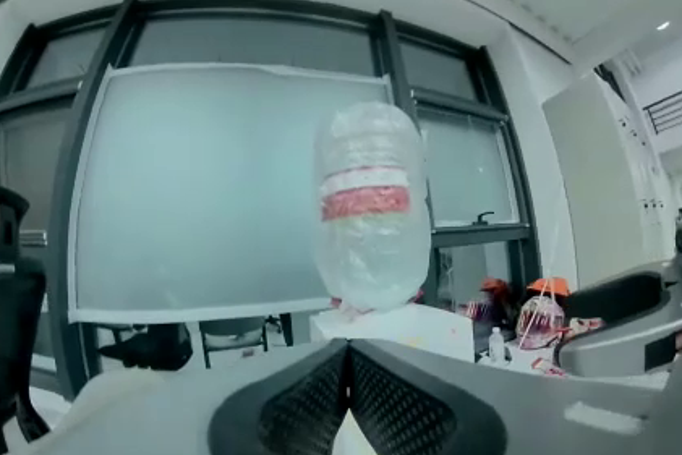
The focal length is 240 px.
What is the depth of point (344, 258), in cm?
47.7
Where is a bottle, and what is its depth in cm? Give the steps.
Position in the image: (373, 225)
Opposite edges: (371, 101), (371, 310)
Apparent size = 310 - 101 = 209 px
True size ≈ 43.1 cm
Depth = focal length · true size / apparent size = 240 · 43.1 / 209 = 49.5 cm
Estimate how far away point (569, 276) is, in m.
1.162
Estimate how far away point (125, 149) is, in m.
0.906
